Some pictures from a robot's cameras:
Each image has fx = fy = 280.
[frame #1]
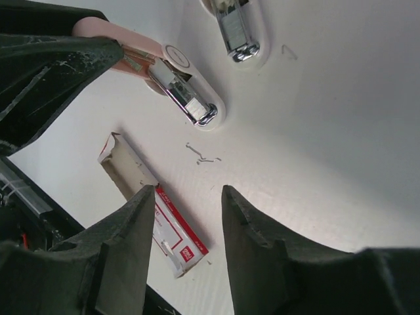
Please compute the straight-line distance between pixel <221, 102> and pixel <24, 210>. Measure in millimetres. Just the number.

385

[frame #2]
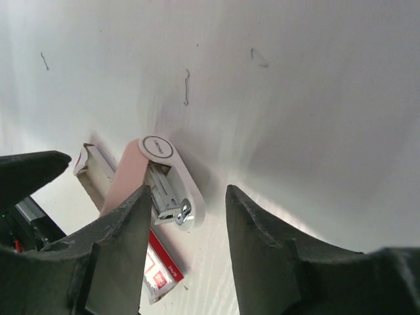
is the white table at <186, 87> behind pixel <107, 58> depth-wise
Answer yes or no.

No

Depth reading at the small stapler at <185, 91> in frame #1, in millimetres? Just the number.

188

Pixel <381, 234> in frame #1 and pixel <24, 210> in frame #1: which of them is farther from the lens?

pixel <24, 210> in frame #1

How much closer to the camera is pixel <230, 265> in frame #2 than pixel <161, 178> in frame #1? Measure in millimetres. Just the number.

72

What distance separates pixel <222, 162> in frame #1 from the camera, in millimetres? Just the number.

209

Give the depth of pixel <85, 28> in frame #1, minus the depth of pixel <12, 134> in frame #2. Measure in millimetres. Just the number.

-237

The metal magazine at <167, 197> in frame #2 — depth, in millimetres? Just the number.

164

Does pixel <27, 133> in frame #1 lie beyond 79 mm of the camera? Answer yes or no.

Yes

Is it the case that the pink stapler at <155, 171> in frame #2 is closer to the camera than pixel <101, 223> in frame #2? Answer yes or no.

No

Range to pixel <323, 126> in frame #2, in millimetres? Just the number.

129

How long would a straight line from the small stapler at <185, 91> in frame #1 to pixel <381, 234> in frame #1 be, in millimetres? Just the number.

142

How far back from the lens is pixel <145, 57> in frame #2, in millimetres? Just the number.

190

